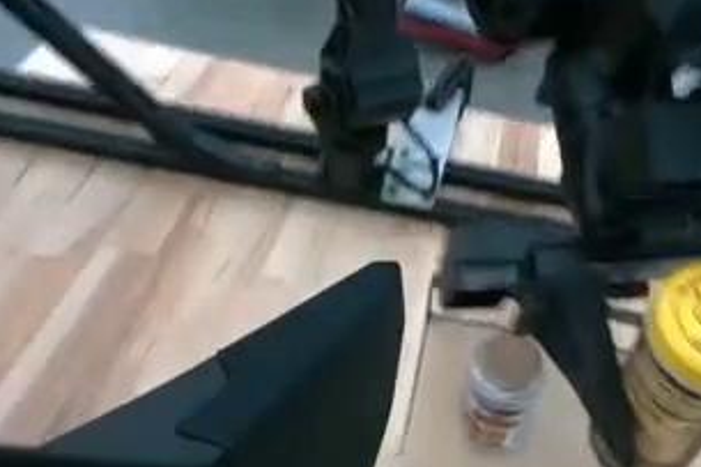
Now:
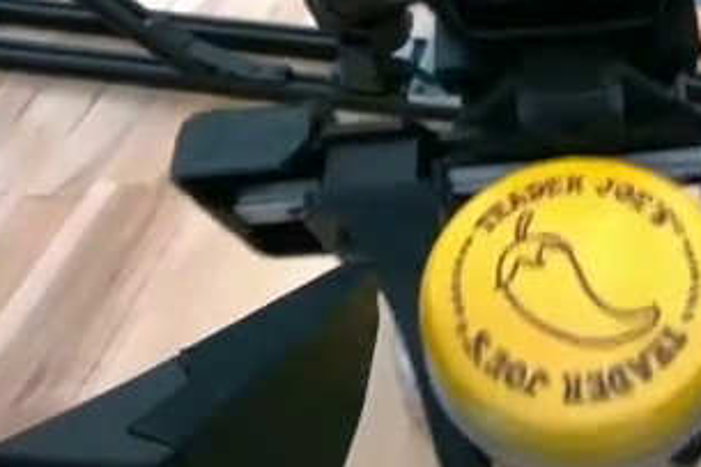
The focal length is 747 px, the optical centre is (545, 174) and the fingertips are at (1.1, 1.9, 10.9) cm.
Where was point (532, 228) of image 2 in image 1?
out of view
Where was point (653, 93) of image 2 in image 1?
[698, 228]
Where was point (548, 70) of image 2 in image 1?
[662, 218]
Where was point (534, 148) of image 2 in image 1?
[630, 253]
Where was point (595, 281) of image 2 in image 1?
out of view
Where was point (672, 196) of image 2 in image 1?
out of view
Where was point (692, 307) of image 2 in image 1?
out of view
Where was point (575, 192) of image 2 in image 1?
out of view
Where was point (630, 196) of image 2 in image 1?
out of view
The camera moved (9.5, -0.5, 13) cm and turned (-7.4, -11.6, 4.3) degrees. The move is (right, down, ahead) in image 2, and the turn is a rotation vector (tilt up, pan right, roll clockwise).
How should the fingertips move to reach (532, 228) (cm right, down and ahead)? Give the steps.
In image 1: out of view, so can't triangulate
Depth ≈ 11.7 cm
Right of the camera = (x - centre x) * depth / focal length = (532 - 545) * 11.7 / 747 = -0.2 cm
Down from the camera = (y - centre y) * depth / focal length = (228 - 174) * 11.7 / 747 = 0.8 cm
Offset = (right, down, depth) - fingertips = (-0.2, 0.8, 11.7) - (1.1, 1.9, 10.9) = (-1.3, -1.1, 0.8) cm
If I closed now, would that point be between the fingertips? maybe
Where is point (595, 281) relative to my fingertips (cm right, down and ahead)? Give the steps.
In image 1: out of view, so can't triangulate
Depth ≈ 11.0 cm
Right of the camera = (x - centre x) * depth / focal length = (595 - 545) * 11.0 / 747 = 0.7 cm
Down from the camera = (y - centre y) * depth / focal length = (281 - 174) * 11.0 / 747 = 1.6 cm
Offset = (right, down, depth) - fingertips = (0.7, 1.6, 11.0) - (1.1, 1.9, 10.9) = (-0.4, -0.3, 0.1) cm
If I closed now, would that point be between the fingertips? yes
